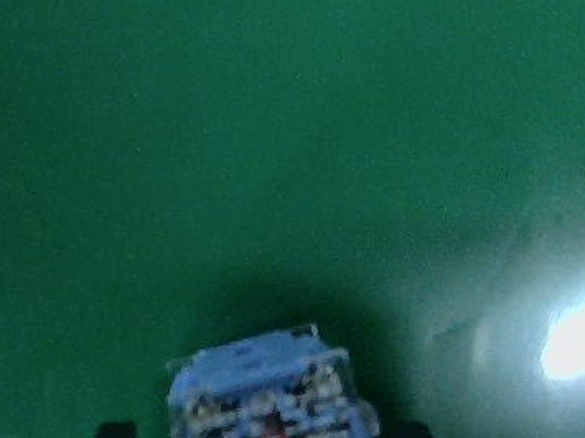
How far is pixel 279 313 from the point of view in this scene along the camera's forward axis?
15.6 cm

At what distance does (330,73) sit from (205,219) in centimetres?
3.9

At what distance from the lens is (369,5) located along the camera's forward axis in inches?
5.98

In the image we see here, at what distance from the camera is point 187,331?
0.507 feet

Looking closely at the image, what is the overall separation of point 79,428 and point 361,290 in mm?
64

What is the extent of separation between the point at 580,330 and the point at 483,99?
5.2cm

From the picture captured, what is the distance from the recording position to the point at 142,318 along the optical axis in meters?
0.153

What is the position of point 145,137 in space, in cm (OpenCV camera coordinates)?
(-2.9, -1.6, 14.9)

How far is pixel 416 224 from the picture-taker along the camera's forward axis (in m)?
0.158

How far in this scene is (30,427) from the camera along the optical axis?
152mm

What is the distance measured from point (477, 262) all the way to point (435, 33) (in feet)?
0.154

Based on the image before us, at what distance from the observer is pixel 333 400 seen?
147 millimetres

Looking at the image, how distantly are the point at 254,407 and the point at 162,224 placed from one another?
0.039 metres

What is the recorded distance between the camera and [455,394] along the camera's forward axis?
0.163 metres

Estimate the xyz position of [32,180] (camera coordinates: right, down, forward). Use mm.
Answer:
(-52, -8, 147)

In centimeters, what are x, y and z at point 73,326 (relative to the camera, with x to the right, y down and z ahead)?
(-4.4, 2.2, 15.1)

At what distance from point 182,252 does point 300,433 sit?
0.041 meters

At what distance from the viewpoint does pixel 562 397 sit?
0.166 m
